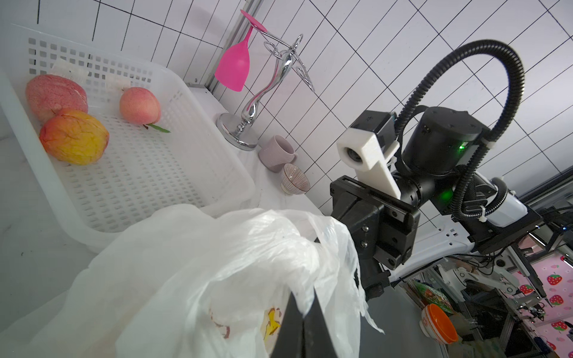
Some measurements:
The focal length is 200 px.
**Between pixel (79, 26) and pixel (419, 61), how much farther out is the latter?**
7.6 in

**Between pixel (376, 30) and pixel (291, 133), how much farther out is the latter?**
6.7 in

**Between pixel (139, 191) and pixel (260, 135), how much farther out is the latter?**
17.6 in

